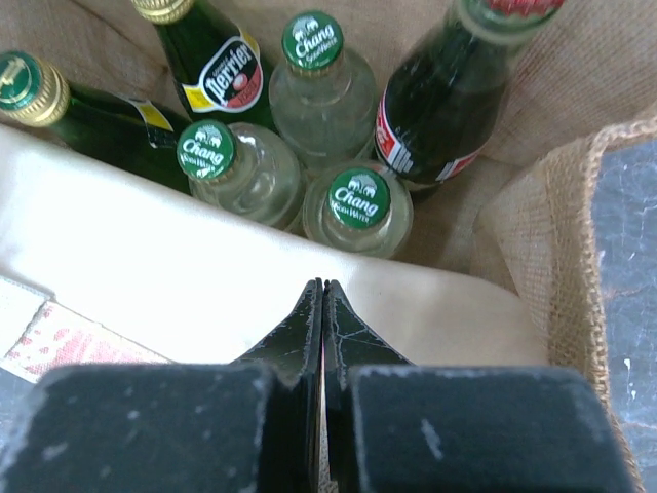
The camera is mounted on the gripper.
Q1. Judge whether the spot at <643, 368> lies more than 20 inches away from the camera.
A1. No

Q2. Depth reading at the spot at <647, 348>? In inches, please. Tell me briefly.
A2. Estimated at 12.4 inches.

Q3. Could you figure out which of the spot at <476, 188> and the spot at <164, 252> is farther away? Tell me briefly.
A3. Probably the spot at <476, 188>.

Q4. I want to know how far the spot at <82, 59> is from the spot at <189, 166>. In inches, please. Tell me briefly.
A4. ~4.7 inches

